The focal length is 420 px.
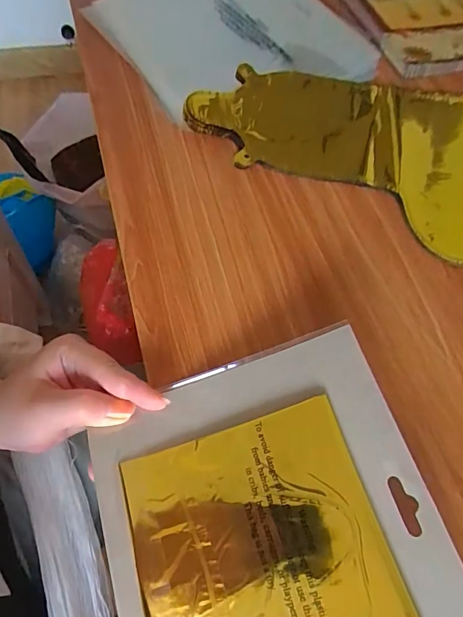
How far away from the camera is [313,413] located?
0.22m

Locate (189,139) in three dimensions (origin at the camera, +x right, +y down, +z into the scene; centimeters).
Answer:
(-3.6, -13.3, 36.2)

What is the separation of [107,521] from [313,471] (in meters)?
0.12

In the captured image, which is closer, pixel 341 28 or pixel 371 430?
pixel 371 430

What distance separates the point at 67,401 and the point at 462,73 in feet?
1.54

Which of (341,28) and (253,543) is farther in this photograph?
(341,28)

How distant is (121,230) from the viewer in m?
0.31

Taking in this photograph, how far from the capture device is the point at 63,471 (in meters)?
0.38

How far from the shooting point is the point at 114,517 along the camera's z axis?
0.718 feet

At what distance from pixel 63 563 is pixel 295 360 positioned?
0.30 m

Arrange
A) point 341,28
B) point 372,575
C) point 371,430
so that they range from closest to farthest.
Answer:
point 372,575, point 371,430, point 341,28

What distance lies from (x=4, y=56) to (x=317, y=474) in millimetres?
1780

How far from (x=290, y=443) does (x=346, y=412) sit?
3.4 centimetres

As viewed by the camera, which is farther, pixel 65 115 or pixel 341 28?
pixel 65 115

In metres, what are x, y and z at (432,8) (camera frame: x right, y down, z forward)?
(0.198, -0.291, 0.476)

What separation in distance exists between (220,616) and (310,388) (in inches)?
4.78

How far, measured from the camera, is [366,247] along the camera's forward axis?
317mm

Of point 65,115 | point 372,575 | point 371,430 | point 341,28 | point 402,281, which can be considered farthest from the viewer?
point 65,115

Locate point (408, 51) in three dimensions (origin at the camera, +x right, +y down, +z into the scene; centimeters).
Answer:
(16.1, -23.0, 43.3)

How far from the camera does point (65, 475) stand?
0.38m

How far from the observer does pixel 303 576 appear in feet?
0.59

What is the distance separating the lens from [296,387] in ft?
0.75

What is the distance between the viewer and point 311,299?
0.29 m
